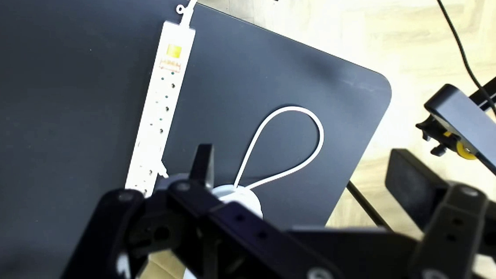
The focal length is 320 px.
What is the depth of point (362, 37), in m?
1.398
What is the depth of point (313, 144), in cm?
64.9
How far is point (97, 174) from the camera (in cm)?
60.5
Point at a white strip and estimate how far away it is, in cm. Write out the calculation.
Pixel: (155, 107)
Edge pixels: (149, 83), (179, 90)
Span in pixels = √((179 - 149)² + (90 - 83)²) = 31 px
True span ≈ 5.2 cm
Distance = focal length × true span / span in pixels = 320 × 5.2 / 31 = 53.7 cm
